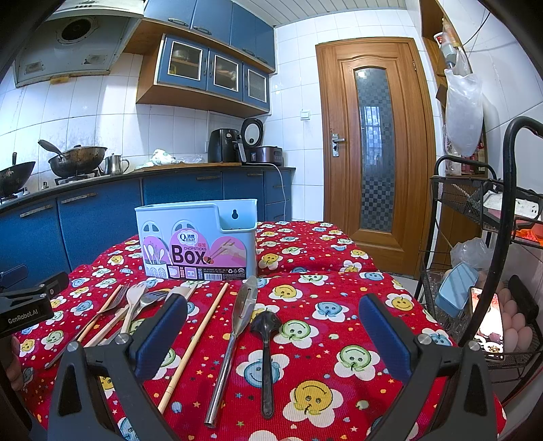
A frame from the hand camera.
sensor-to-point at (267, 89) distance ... 1547 mm.
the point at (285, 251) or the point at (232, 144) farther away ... The point at (232, 144).
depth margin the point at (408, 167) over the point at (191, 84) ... 208 mm.
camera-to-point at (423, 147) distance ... 1061 mm.
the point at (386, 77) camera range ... 1027 mm.
